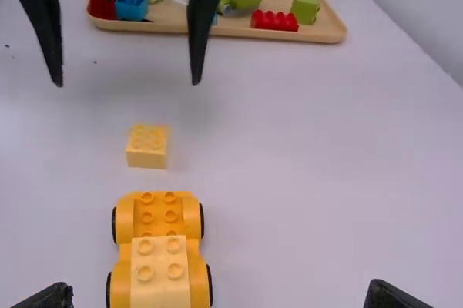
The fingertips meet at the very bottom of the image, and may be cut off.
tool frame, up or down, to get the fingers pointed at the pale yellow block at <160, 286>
down

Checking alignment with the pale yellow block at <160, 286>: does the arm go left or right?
left

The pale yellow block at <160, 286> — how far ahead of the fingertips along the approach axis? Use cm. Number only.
5.3

